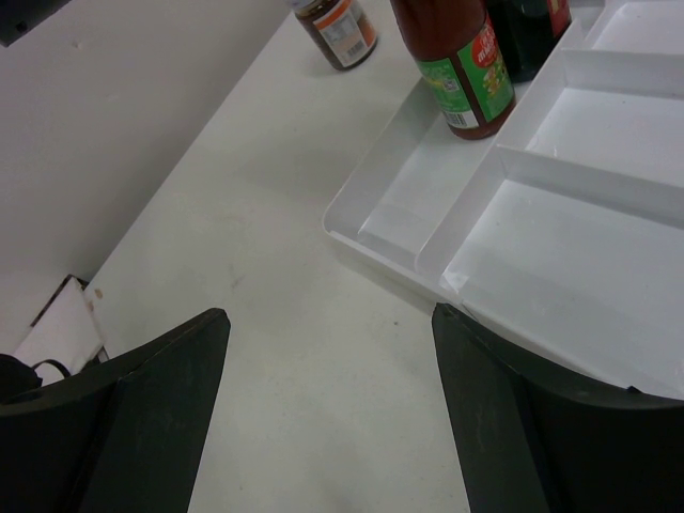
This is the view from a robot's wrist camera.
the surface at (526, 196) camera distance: 27.9 centimetres
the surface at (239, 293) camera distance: 40.0 centimetres
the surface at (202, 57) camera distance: 63.8 centimetres
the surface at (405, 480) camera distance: 24.3 centimetres
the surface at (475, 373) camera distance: 10.1 centimetres
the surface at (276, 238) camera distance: 40.7 centimetres
